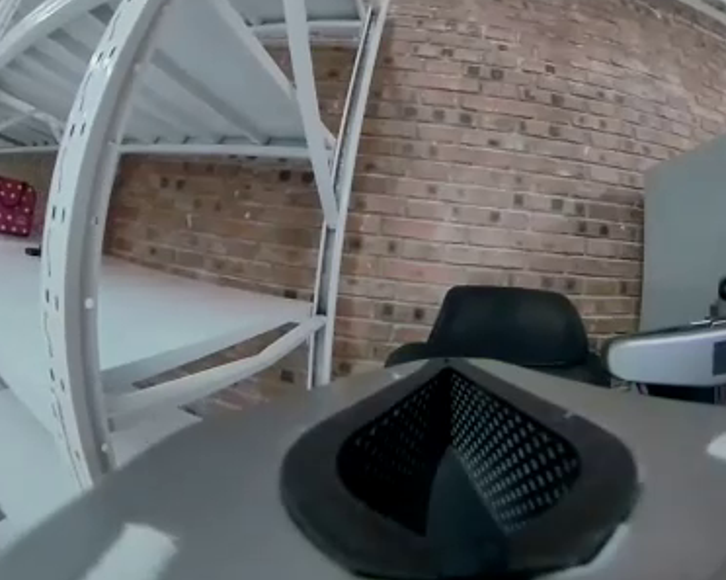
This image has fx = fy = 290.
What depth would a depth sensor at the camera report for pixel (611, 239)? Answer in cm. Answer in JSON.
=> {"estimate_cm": 69.0}
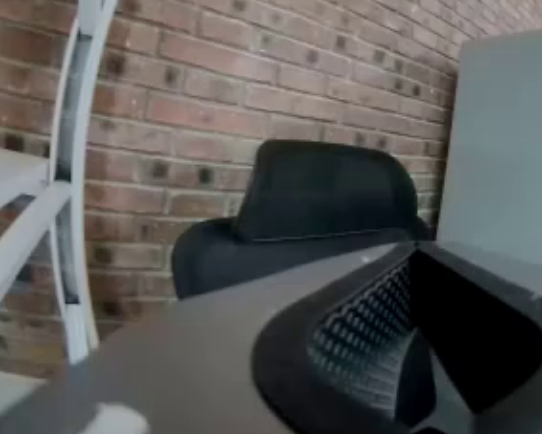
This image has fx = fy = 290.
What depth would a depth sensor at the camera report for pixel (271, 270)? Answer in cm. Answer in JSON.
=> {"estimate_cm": 48.9}
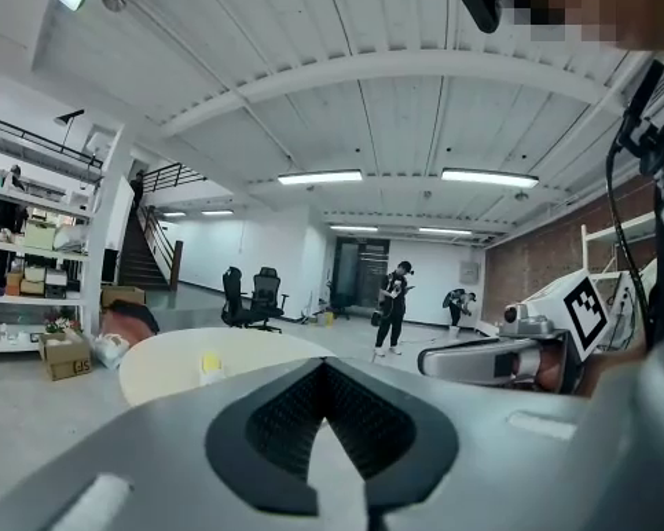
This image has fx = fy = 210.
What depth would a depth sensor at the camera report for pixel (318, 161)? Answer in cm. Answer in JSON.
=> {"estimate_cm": 300.8}
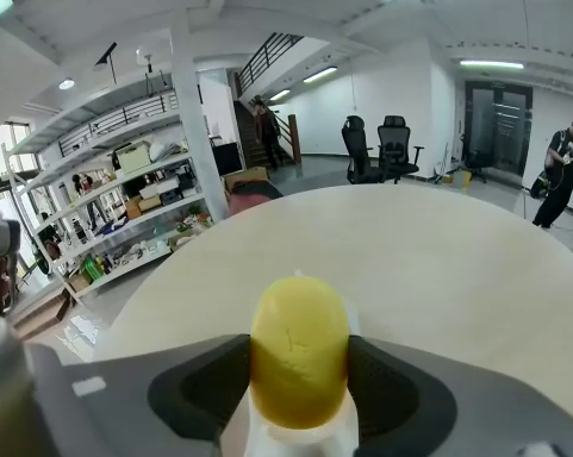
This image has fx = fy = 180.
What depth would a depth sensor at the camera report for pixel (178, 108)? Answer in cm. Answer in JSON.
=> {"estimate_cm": 160.6}
